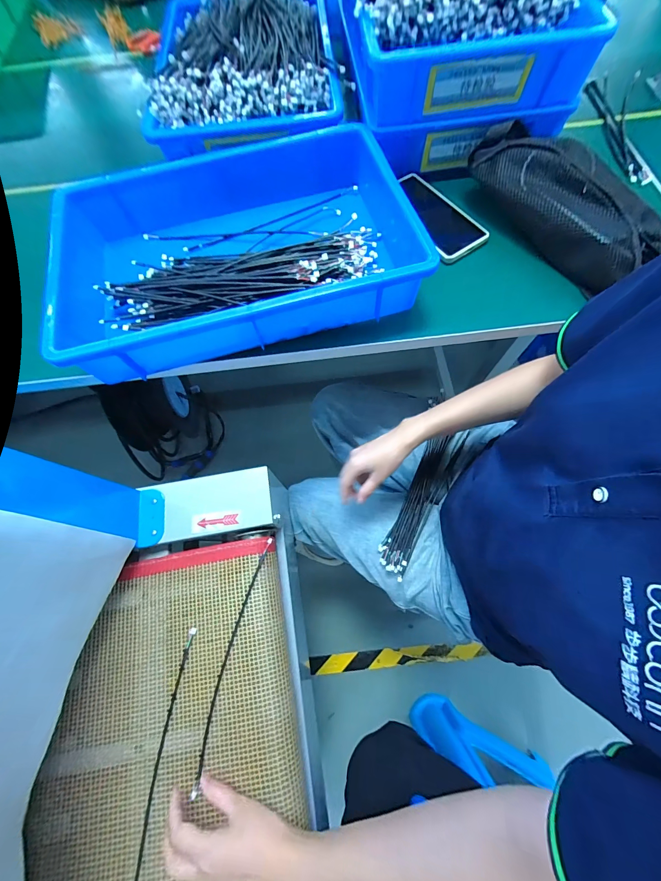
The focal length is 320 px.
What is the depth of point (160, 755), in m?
0.358
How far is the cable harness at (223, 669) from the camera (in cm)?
40.4
